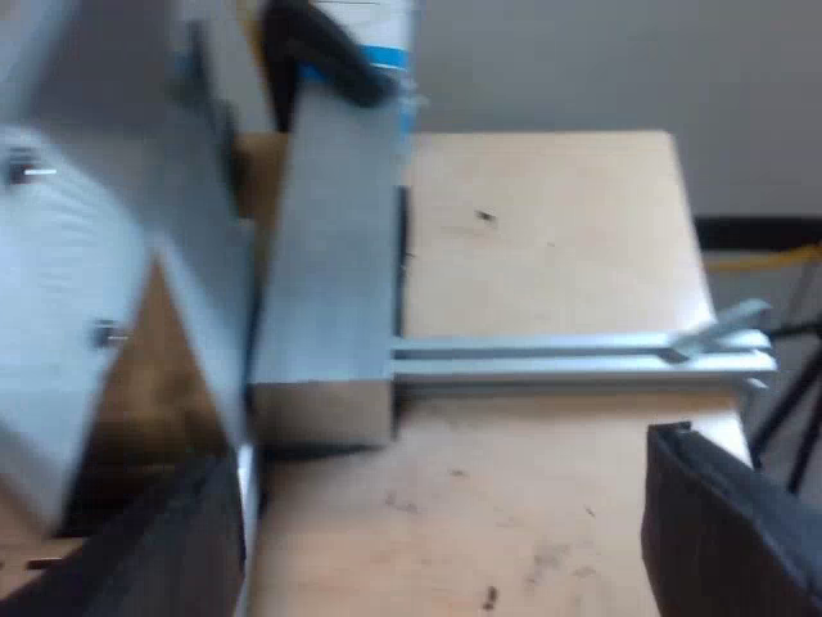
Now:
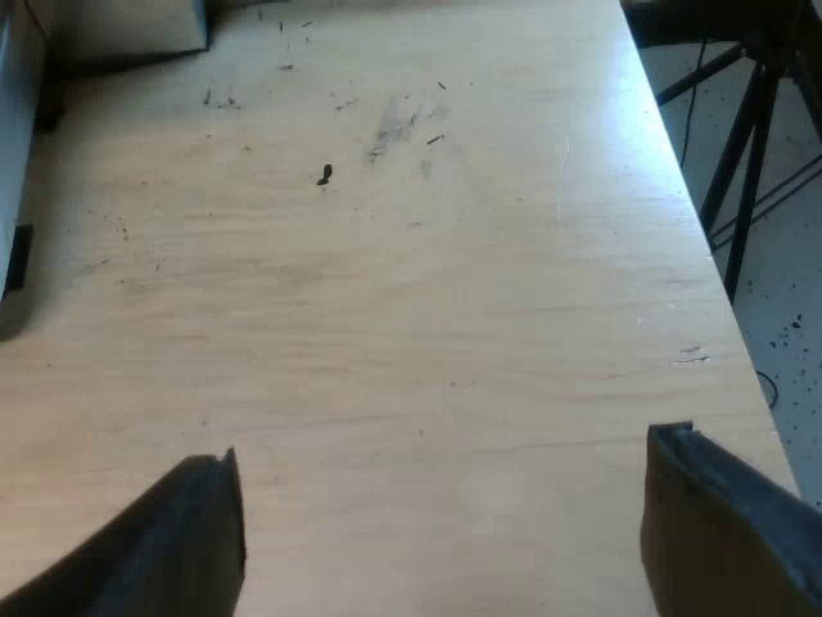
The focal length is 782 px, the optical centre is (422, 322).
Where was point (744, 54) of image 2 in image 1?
[813, 330]
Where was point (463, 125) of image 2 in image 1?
[607, 560]
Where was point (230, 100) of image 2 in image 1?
[408, 503]
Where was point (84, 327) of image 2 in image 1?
out of view
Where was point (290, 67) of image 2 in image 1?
[461, 472]
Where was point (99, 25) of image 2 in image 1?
[310, 429]
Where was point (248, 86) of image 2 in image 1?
[424, 489]
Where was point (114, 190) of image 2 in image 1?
[314, 591]
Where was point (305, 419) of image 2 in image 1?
out of view
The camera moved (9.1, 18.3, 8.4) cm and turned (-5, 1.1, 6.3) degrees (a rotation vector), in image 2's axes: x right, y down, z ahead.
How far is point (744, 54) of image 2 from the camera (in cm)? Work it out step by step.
In image 1: (813, 330)
Lens distortion: small
Corrected for the turn = (813, 330) rotated by (5, -1.1, -6.3) degrees = (791, 220)
Disparity in y = 220 - 54 = 166 px
Pixels from centre = 220 - 322 = -102 px
Depth = (focal length * move down - pixels from centre * move ahead) / disparity = (782 * 18.3 - (-102) * 8.4) / 166 = (14310.6 - (-856.8)) / 166 = 15167.4 / 166 = 91.4 cm
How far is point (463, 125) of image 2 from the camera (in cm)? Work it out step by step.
In image 1: (607, 560)
Lens distortion: small
Corrected for the turn = (607, 560) rotated by (5, -1.1, -6.3) degrees = (608, 466)
Disparity in y = 466 - 125 = 341 px
Pixels from centre = 466 - 322 = 144 px
Depth = (focal length * move down - pixels from centre * move ahead) / disparity = (782 * 18.3 - 144 * 8.4) / 341 = (14310.6 - 1209.6) / 341 = 13101 / 341 = 38.4 cm
